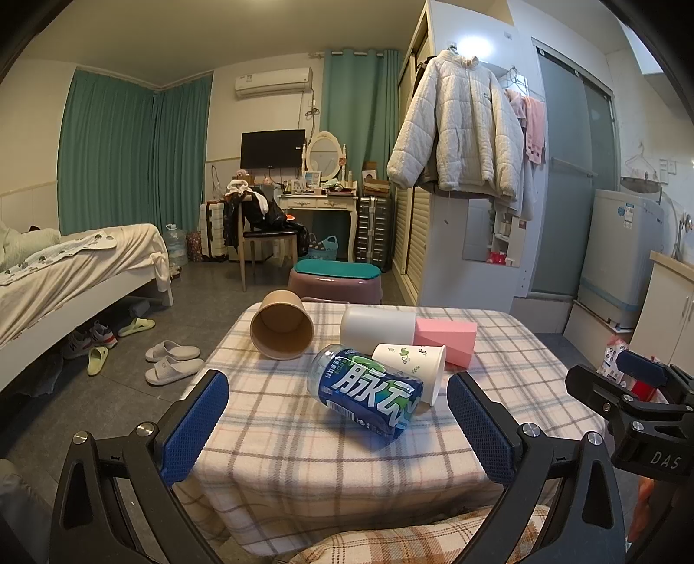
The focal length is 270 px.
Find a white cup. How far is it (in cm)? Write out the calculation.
Pixel: (365, 328)
Opposite edges: (340, 328), (414, 334)
Apparent size = √((414 - 340)² + (334 - 328)²) = 74 px
Real size ≈ 10.2 cm
Depth = focal length · real size / apparent size = 270 · 10.2 / 74 = 37.2 cm
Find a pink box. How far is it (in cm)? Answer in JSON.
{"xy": [459, 336], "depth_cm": 34.6}
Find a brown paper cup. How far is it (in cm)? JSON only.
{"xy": [280, 328], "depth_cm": 43.8}
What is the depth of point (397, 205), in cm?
238.9
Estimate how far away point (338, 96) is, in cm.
229.8
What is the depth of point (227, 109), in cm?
242.4
